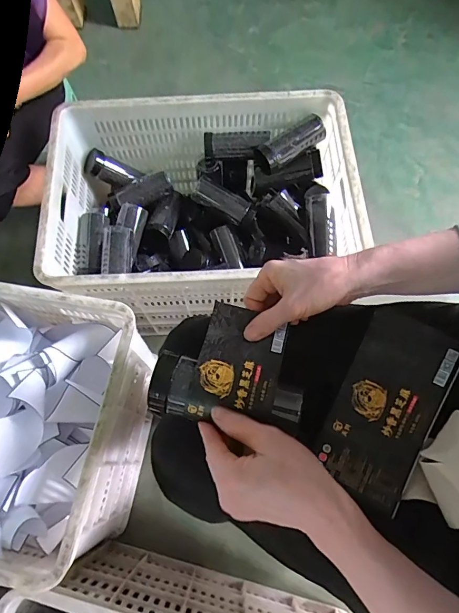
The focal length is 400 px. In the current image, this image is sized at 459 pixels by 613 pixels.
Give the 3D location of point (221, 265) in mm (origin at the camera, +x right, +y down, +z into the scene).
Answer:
(-20, -95, 943)

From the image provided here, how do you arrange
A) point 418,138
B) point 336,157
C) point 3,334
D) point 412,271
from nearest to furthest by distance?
point 412,271 < point 3,334 < point 336,157 < point 418,138

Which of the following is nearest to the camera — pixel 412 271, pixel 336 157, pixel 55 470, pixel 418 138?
pixel 412 271

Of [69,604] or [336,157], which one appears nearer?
[69,604]

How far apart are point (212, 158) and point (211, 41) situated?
2.047 ft

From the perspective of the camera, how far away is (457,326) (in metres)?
0.425

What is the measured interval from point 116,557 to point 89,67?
137.2 cm

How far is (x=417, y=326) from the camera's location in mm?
423

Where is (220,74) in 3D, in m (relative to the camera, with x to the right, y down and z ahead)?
(-0.029, -0.750, 1.292)

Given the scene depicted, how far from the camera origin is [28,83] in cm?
76.1

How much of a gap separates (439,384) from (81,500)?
0.508m

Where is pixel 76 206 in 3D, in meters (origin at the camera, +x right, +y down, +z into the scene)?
(-0.339, -0.221, 0.885)

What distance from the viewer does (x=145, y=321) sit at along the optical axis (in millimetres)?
927

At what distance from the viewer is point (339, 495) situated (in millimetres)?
328

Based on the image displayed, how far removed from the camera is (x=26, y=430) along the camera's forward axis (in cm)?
65.5

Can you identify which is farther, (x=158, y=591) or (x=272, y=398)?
(x=158, y=591)

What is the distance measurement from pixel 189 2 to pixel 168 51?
12.17 inches

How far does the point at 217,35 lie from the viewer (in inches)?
51.44

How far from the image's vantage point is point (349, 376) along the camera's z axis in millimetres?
423

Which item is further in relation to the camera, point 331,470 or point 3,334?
point 3,334

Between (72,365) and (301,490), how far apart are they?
530mm

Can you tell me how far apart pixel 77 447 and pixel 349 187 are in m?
0.696

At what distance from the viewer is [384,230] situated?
3.709 feet
